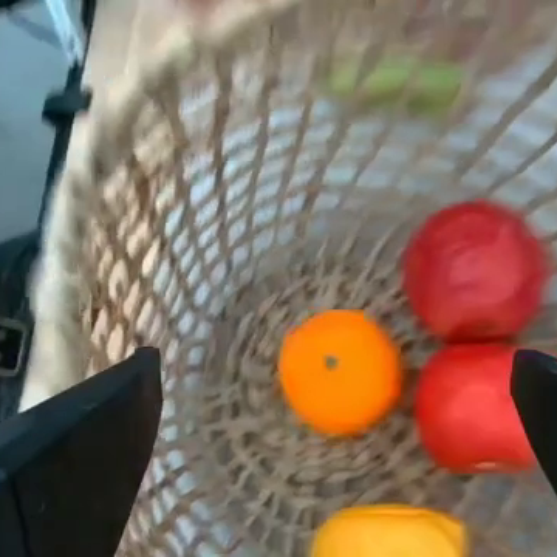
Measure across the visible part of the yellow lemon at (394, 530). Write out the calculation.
Real size ≈ 7.3 cm
Edge pixels: (317, 530), (466, 530)
Size in the image = 466 − 317 = 149 px
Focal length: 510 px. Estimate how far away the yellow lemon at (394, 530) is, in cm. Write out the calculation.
Depth = focal length × real size ÷ size in the image = 510 × 7.3 ÷ 149 = 25.0 cm
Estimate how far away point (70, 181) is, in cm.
15.4
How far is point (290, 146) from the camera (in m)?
0.311
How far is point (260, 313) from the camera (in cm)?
37.0
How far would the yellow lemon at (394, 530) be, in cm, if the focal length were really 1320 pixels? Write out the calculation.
Depth = focal length × real size ÷ size in the image = 1320 × 7.3 ÷ 149 = 64.7 cm
